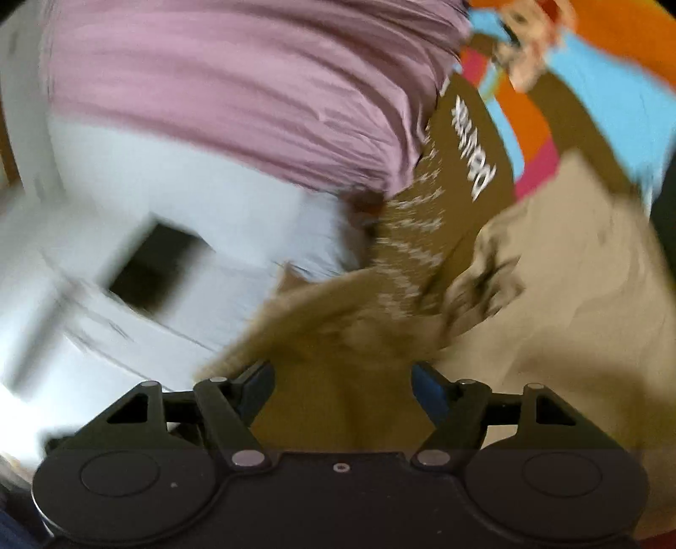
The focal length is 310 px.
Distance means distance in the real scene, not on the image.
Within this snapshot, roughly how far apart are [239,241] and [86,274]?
4.021 ft

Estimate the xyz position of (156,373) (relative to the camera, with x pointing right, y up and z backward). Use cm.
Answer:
(-107.7, -47.7, -156.4)

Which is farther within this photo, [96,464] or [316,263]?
[316,263]

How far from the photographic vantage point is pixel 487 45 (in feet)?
1.684

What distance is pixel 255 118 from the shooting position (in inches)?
47.52

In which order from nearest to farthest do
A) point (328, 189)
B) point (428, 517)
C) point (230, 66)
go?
point (428, 517) < point (230, 66) < point (328, 189)

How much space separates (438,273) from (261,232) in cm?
157.8

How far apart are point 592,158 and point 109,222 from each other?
110.61 inches

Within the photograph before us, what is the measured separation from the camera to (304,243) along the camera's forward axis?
1.198m

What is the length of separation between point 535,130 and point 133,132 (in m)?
2.069

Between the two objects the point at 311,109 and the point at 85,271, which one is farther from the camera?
the point at 85,271

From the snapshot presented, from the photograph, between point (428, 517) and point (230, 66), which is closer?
point (428, 517)

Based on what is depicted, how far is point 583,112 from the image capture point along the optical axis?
0.709 ft

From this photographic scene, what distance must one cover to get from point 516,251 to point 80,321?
2.334 m

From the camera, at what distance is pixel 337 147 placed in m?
1.236

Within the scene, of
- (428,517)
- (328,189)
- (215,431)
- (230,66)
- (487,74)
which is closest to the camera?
(428,517)

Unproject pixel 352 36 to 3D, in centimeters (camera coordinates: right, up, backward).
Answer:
(3.8, 93.8, -87.4)

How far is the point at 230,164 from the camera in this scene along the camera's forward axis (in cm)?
156.8

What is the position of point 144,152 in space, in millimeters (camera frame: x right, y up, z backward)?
(-1251, 883, -1569)

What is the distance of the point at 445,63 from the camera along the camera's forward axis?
0.886 metres

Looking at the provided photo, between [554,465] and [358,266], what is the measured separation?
108.7 centimetres

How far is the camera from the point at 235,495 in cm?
4.4

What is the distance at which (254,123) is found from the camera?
1.230 metres
